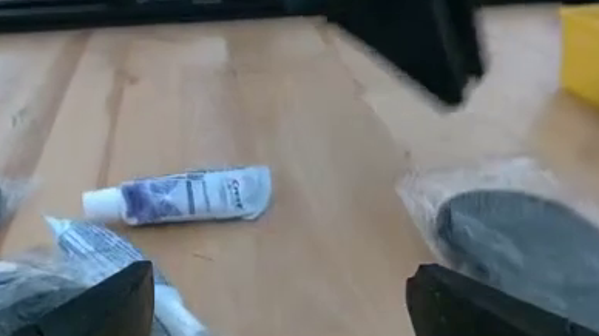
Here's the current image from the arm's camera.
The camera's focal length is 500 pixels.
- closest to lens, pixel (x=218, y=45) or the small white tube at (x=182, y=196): small white tube at (x=182, y=196)
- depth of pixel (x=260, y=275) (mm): 230
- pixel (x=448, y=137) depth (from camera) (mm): 346
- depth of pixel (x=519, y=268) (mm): 230
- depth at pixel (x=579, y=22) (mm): 381
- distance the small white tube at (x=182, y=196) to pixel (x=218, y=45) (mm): 267
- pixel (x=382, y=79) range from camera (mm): 424
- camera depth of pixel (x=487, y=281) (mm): 228
